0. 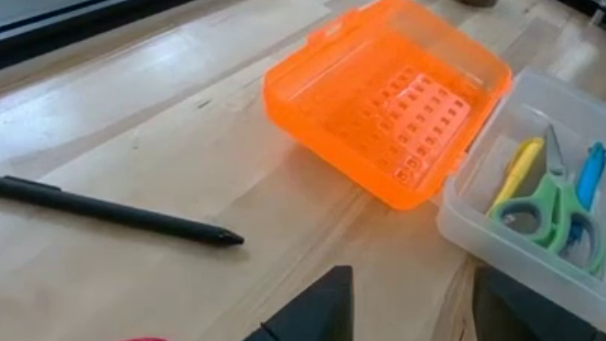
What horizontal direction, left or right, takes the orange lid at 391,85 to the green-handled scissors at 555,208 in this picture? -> right
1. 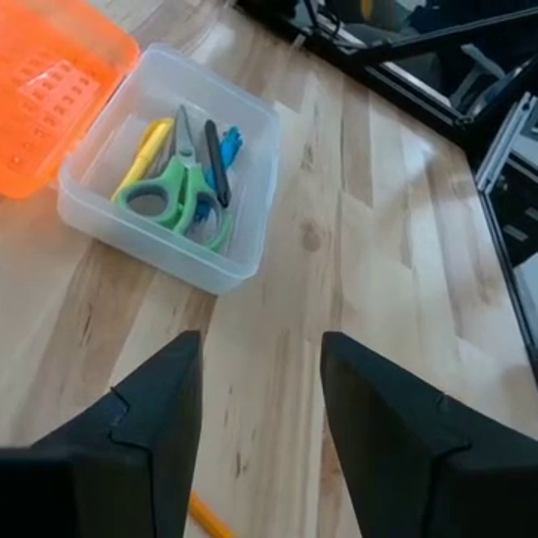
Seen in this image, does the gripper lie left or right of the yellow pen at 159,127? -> right
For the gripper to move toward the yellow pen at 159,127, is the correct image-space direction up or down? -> up
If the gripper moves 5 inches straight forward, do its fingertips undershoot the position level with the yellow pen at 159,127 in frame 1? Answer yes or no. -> yes
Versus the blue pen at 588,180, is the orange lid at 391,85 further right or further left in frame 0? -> left
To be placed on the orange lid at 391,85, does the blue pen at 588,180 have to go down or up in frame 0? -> up
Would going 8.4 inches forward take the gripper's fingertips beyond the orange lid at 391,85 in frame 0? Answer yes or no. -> no
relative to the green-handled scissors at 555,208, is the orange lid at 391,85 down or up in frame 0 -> up
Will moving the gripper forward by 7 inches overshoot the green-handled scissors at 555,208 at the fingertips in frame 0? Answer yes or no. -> no
